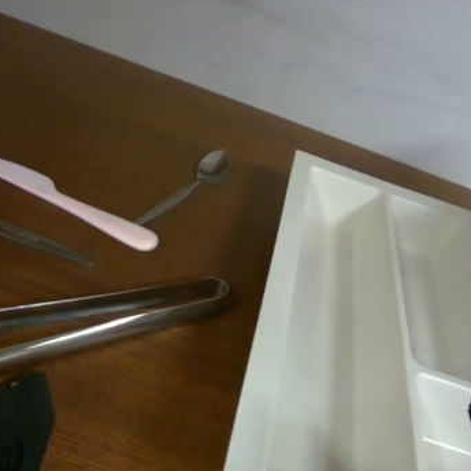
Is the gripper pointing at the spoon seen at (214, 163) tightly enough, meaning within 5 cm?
No
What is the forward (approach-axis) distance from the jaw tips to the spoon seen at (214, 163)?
37.7 cm
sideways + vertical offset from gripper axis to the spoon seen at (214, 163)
5.4 cm to the left; 6.6 cm down
